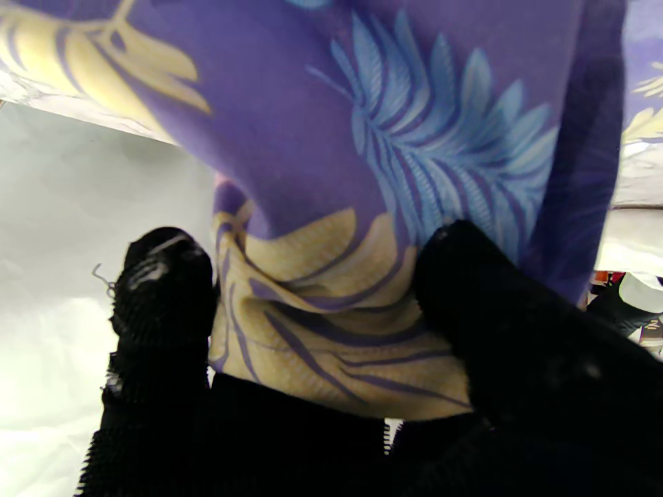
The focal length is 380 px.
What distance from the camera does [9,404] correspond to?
490mm

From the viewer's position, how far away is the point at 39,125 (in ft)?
1.613

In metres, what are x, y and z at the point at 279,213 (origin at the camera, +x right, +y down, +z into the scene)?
(-0.011, -0.007, 0.079)

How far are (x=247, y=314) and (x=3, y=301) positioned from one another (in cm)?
55.8

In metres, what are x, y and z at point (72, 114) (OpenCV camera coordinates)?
(-0.290, -0.150, 0.409)

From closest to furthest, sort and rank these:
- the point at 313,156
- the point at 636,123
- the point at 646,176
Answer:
1. the point at 313,156
2. the point at 636,123
3. the point at 646,176

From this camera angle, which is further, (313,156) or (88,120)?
(88,120)

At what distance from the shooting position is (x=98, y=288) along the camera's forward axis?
54.8 centimetres

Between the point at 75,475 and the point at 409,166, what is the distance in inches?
30.52

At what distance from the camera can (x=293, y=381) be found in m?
0.086

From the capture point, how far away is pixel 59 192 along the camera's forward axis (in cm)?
51.1

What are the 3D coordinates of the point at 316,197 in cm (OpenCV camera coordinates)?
(-0.3, -1.1, 7.9)

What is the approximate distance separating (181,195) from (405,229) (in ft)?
2.098

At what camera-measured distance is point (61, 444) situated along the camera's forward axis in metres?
0.566

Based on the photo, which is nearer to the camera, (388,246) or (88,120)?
(388,246)

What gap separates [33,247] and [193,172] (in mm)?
271

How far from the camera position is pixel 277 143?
0.074 metres

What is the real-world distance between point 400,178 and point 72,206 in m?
0.583

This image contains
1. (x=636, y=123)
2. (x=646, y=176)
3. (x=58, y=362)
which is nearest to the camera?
(x=636, y=123)

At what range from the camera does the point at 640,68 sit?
19.4 cm

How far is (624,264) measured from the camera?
0.547 meters

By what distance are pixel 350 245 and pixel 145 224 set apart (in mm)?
605

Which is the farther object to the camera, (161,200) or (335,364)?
(161,200)
